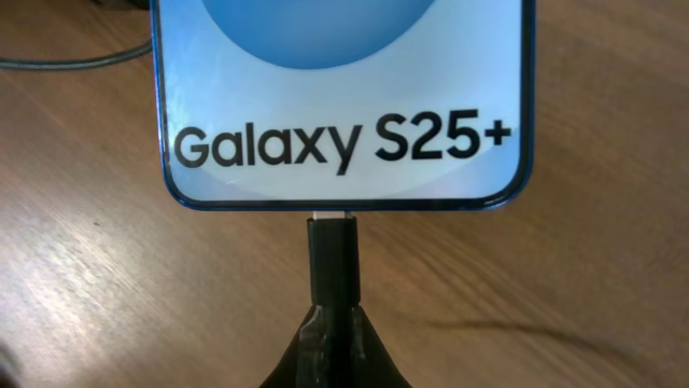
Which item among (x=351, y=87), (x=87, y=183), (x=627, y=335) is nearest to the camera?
(x=351, y=87)

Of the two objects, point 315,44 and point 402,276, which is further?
point 402,276

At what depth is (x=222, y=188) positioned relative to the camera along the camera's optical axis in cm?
8.3

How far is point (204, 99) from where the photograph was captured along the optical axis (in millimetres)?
81

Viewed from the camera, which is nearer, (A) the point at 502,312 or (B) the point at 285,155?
(B) the point at 285,155

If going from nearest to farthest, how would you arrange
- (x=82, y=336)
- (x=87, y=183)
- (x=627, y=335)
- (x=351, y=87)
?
(x=351, y=87)
(x=627, y=335)
(x=82, y=336)
(x=87, y=183)

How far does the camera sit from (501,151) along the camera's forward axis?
0.072 meters

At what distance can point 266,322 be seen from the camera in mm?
302

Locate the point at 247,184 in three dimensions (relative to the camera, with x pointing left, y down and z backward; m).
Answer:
(0.022, -0.002, -0.081)

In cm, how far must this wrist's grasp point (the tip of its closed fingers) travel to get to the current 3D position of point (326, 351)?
2.5

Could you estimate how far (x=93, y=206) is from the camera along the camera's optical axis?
356 millimetres

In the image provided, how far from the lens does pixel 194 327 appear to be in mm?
309

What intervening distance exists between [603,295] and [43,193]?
0.540 meters

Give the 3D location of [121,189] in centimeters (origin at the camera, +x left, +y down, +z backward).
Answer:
(22.7, -0.4, -35.8)

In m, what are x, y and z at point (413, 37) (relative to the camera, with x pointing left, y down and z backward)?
(-0.015, -0.032, -0.071)

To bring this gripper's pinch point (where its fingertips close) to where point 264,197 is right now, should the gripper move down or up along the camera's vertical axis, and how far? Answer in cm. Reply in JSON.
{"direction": "up", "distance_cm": 3.4}

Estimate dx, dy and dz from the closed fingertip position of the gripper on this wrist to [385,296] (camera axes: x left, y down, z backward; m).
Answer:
(-0.038, 0.053, -0.201)

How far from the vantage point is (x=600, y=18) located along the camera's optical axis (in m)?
0.341

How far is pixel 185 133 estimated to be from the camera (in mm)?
83

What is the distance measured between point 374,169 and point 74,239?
392 millimetres

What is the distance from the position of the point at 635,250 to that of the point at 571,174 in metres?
0.077

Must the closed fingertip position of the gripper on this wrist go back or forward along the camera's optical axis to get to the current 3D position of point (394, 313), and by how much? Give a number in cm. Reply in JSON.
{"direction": "forward", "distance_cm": 19.6}

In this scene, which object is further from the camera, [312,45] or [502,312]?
[502,312]

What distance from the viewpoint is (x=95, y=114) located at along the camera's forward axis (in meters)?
0.388

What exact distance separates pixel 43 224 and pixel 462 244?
417mm

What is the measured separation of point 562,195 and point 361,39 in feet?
0.970

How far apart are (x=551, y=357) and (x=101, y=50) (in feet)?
1.835
